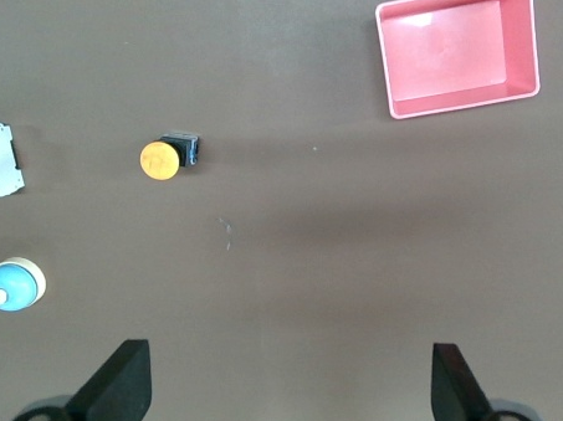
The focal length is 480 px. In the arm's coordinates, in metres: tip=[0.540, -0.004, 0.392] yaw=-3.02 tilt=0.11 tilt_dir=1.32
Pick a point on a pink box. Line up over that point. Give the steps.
Pink box: at (457, 47)
Spot straight below the gripper: (329, 156)
Gap right in the picture: about 0.139 m
Gap up in the picture: about 0.119 m
Picture right, in the arm's axes = (cos(yaw), sin(yaw)) = (cos(-3.02), sin(-3.02)) = (-0.993, -0.121)
Picture up, in the arm's axes = (-sin(yaw), cos(yaw)) = (0.121, -0.993)
Move = gap right * picture right + gap up * picture up = 0.139 * (-0.993, -0.121) + 0.119 * (0.121, -0.993) = (-0.124, -0.135) m
Target = tip + move = (0.540, -0.004) + (-0.124, -0.135) = (0.416, -0.139) m
Length of the move = sqrt((-0.124)^2 + (-0.135)^2) = 0.183 m
Lined up before the move (within 0.02 m)? 0.183 >= 0.02, so no
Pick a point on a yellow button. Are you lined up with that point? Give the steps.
Yellow button: at (159, 160)
Spot straight below the gripper: (329, 156)
Gap right in the picture: about -0.165 m
Gap up in the picture: about 0.010 m
Picture right, in the arm's axes = (cos(yaw), sin(yaw)) = (cos(-3.02), sin(-3.02)) = (-0.993, -0.121)
Picture up, in the arm's axes = (-sin(yaw), cos(yaw)) = (0.121, -0.993)
Move = gap right * picture right + gap up * picture up = -0.165 * (-0.993, -0.121) + 0.010 * (0.121, -0.993) = (0.165, 0.010) m
Target = tip + move = (0.540, -0.004) + (0.165, 0.010) = (0.705, 0.006) m
Length of the move = sqrt(0.165^2 + 0.010^2) = 0.165 m
Lined up (within 0.02 m)? 0.165 >= 0.02, so no
